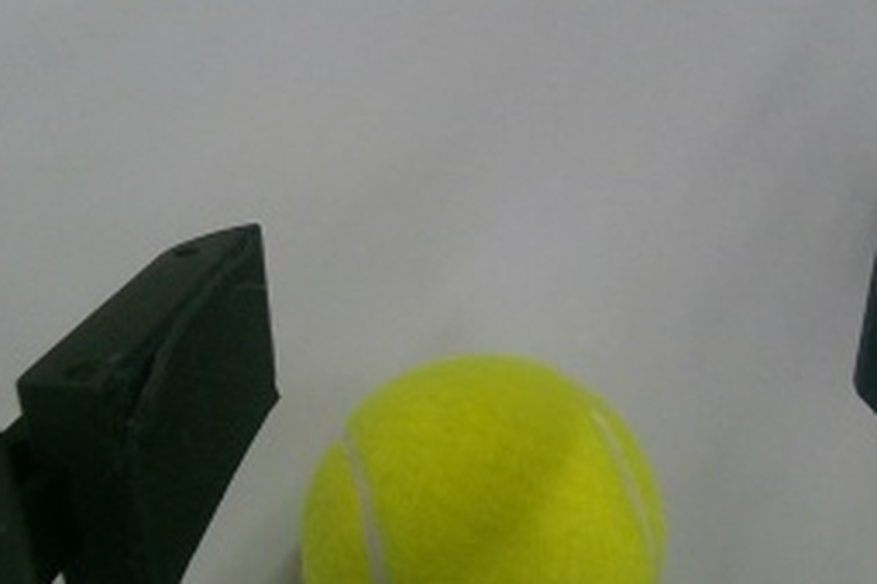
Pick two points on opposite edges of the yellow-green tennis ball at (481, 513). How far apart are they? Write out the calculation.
True size ~ 6.2 cm
Edges: (304, 513), (662, 513)
Size in the image = 662 - 304 = 358 px
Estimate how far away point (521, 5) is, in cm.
25.8
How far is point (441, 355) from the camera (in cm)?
19.2
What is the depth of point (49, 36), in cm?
20.2
